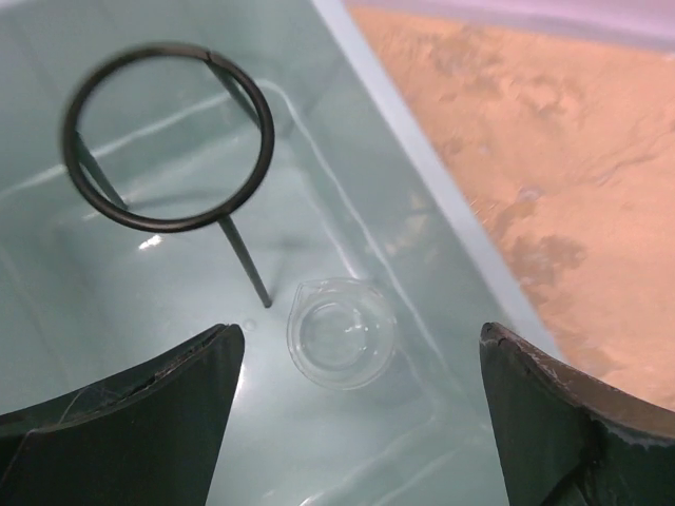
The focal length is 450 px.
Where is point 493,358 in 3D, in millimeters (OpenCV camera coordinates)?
(45, 31, 127)

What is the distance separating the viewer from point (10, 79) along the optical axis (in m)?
0.20

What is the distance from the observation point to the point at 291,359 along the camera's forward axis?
300mm

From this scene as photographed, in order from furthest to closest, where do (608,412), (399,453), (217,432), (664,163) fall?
(664,163) → (399,453) → (217,432) → (608,412)

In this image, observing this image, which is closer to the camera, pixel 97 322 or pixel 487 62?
pixel 97 322

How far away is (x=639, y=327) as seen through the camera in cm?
31.9

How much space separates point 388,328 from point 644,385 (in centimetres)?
19.9

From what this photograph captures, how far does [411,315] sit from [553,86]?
23.0 cm

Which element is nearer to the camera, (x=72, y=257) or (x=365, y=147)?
(x=365, y=147)

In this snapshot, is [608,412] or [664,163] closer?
[608,412]

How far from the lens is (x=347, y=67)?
187mm

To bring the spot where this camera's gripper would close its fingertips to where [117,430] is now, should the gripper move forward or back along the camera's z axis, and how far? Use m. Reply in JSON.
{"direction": "back", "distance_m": 0.067}

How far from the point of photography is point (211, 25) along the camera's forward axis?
0.22 meters

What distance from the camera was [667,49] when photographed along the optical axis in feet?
1.21

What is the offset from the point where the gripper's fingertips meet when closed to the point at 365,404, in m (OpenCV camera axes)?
(0.011, 0.073, 0.149)

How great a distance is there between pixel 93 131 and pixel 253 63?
90 mm

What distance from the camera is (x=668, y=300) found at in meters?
0.33

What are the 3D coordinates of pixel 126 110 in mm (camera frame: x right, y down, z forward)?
(-108, -74, 245)

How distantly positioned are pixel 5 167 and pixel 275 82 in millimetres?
143

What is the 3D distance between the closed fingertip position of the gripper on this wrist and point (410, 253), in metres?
0.09

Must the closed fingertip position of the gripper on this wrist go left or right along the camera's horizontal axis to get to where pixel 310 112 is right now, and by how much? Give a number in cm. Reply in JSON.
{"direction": "left", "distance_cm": 2.2}

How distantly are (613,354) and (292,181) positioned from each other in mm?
265

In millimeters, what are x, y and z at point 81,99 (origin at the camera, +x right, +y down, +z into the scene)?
(-92, -55, 173)

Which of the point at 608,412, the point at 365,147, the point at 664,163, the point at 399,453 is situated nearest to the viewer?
the point at 608,412

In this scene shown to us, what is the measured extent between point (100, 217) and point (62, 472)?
0.894ft

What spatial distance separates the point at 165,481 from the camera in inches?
3.88

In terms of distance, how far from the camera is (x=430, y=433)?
29.4cm
